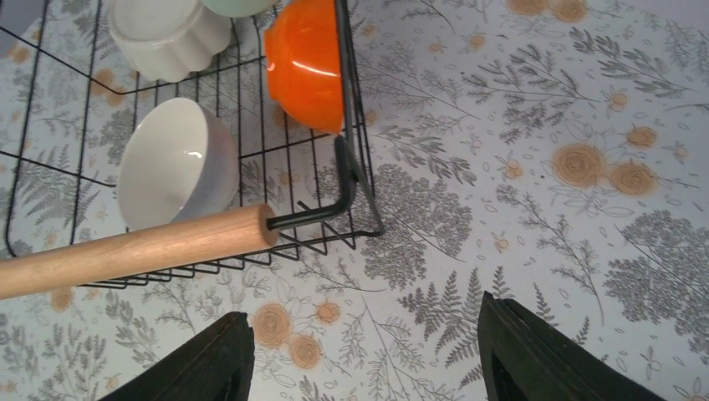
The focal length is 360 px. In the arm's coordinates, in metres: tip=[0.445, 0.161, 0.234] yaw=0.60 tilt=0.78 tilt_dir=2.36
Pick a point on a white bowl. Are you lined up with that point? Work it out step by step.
White bowl: at (178, 170)
Going straight down, the gripper lands at: (415, 326)
Error right in the picture ~ -0.216 m
Error up in the picture ~ 0.141 m
Picture right, in the arm's axes = (cos(yaw), sin(yaw)) = (cos(0.60), sin(0.60)) = (0.825, 0.565)
Picture up, in the arm's axes = (-sin(yaw), cos(yaw)) = (-0.565, 0.825)
Move = error right * picture right + error up * picture up = -0.216 * (0.825, 0.565) + 0.141 * (-0.565, 0.825) = (-0.258, -0.006) m
Target = tip + move = (0.445, 0.161) + (-0.258, -0.006) = (0.187, 0.155) m
Length of the move = sqrt((-0.258)**2 + (-0.006)**2) = 0.258 m
Lined up (within 0.02 m)? 0.258 >= 0.02, so no
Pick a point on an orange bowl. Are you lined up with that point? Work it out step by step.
Orange bowl: at (301, 33)
Going straight down, the gripper lands at: (415, 326)
Error right in the picture ~ -0.069 m
Error up in the picture ~ 0.211 m
Picture right, in the arm's axes = (cos(yaw), sin(yaw)) = (cos(0.60), sin(0.60)) = (0.825, 0.565)
Picture up, in the arm's axes = (-sin(yaw), cos(yaw)) = (-0.565, 0.825)
Move = error right * picture right + error up * picture up = -0.069 * (0.825, 0.565) + 0.211 * (-0.565, 0.825) = (-0.176, 0.135) m
Target = tip + move = (0.445, 0.161) + (-0.176, 0.135) = (0.269, 0.296) m
Length of the move = sqrt((-0.176)**2 + 0.135**2) = 0.222 m
Lined up (within 0.02 m)? 0.222 >= 0.02, so no
